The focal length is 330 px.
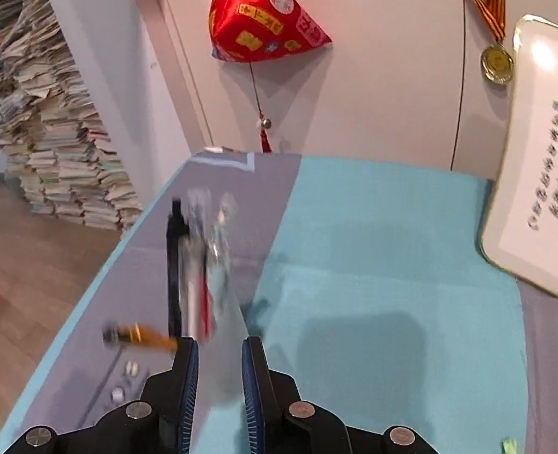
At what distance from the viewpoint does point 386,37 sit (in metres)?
0.466

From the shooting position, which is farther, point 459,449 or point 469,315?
point 469,315

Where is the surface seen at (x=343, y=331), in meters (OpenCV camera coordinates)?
(0.054, 0.082, 0.252)

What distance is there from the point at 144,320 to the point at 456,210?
347 millimetres

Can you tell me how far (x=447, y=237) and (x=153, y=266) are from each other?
0.308 metres

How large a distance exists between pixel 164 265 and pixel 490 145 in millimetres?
594

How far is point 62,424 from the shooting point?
19.9 cm

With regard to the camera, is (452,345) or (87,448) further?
(452,345)

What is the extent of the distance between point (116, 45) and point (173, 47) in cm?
11.5

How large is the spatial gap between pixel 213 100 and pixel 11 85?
868 millimetres

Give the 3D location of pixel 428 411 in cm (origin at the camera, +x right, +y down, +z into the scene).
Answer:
(11.5, 12.7, 19.5)

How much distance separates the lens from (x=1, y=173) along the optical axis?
6.095 ft

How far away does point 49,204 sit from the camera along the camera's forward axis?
4.234 ft

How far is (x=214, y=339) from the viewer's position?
177mm

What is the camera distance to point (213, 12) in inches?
15.83

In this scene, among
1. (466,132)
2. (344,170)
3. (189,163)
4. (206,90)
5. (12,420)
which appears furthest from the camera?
(206,90)

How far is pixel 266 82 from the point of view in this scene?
0.596 meters

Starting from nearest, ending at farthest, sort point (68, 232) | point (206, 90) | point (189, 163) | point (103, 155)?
point (189, 163)
point (206, 90)
point (103, 155)
point (68, 232)

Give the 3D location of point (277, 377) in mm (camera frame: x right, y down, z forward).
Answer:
(1, 46, 95)

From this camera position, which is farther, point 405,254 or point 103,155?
point 103,155

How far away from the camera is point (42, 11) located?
573 millimetres

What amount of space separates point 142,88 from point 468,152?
65.7cm

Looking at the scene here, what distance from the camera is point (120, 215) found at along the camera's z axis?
1.113 metres
